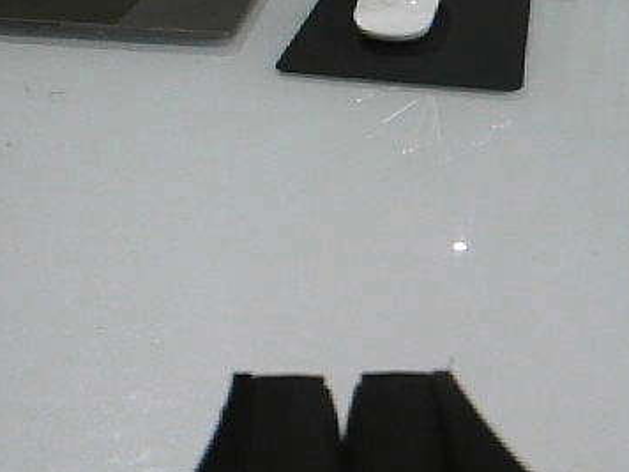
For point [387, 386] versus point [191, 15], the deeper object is point [191, 15].
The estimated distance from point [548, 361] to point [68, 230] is 23.4cm.
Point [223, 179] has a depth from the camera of 46.6cm.
